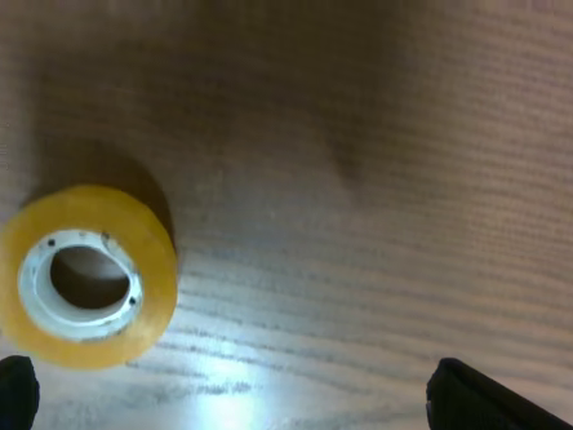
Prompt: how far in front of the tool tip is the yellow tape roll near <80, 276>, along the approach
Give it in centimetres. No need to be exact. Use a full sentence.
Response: The yellow tape roll near <80, 276> lies ahead of the gripper tips, along the gripper axis, by 5 cm.

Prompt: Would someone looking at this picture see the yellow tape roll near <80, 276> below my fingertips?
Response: No.

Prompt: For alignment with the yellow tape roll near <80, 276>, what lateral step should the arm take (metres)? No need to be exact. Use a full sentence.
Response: Measured left/right from the fingertips, the yellow tape roll near <80, 276> sits 0.05 m left.

